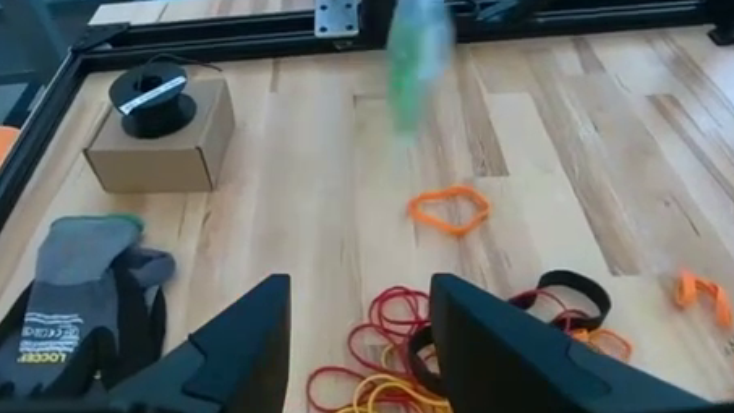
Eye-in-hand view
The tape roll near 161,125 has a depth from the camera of 43.1 centimetres.
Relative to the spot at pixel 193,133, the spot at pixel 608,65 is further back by 13.2 centimetres.
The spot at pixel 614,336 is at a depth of 35.4 centimetres.
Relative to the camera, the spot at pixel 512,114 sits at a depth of 52.0 centimetres.
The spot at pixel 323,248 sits 41.2 centimetres from the camera.
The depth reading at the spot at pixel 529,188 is 45.0 centimetres.
